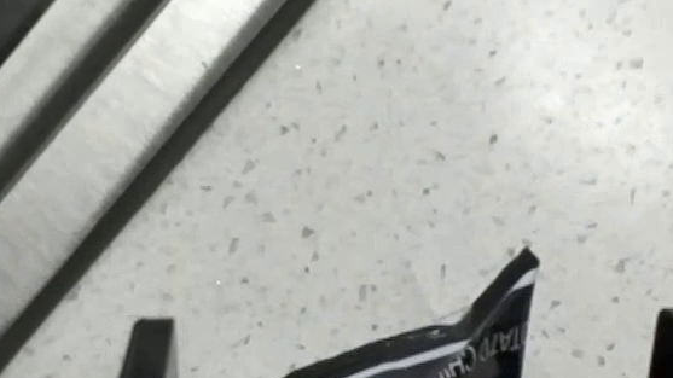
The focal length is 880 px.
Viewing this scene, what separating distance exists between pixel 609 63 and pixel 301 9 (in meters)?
0.08

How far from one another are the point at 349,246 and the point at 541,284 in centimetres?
5.1

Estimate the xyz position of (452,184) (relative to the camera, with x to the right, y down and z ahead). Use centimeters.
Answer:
(3.0, -0.1, 23.4)

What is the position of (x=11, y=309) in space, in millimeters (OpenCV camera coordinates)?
(-83, 31, 218)

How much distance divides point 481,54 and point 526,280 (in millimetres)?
70

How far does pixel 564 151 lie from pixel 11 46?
14.7cm

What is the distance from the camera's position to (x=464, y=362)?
0.18 meters

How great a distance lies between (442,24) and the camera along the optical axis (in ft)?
0.76

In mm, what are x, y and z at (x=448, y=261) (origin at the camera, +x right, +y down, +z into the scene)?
(29, 19, 234)

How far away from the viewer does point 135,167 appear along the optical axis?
221 mm

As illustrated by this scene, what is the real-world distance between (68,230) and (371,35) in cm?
9.2

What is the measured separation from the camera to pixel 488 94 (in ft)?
0.77

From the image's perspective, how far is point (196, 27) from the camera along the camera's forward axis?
222 mm

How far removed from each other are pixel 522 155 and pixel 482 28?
0.112 ft

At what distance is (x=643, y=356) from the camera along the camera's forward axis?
0.24m

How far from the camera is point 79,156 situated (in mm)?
219

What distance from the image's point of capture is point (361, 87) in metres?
0.23

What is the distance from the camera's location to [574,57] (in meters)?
0.24
